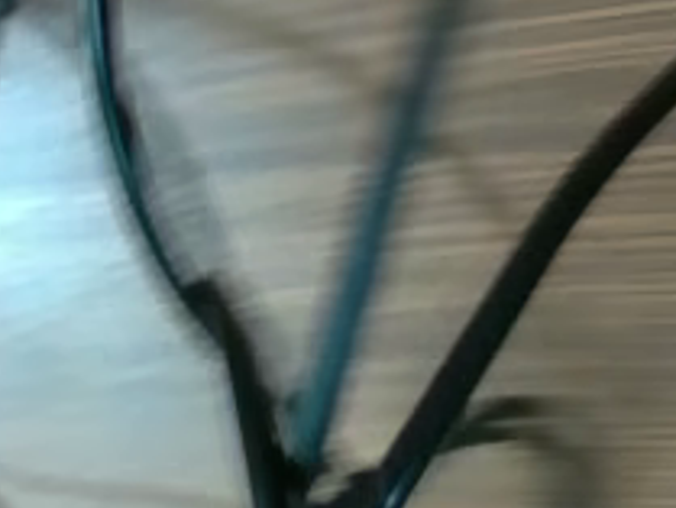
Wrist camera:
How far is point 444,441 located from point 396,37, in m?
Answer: About 0.081 metres
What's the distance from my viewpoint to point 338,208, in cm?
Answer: About 21.4 centimetres
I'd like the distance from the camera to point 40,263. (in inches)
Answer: About 9.3 inches
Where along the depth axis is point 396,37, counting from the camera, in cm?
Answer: About 20.7 centimetres
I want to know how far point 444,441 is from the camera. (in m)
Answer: About 0.211 metres
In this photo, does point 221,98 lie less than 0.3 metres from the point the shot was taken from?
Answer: Yes
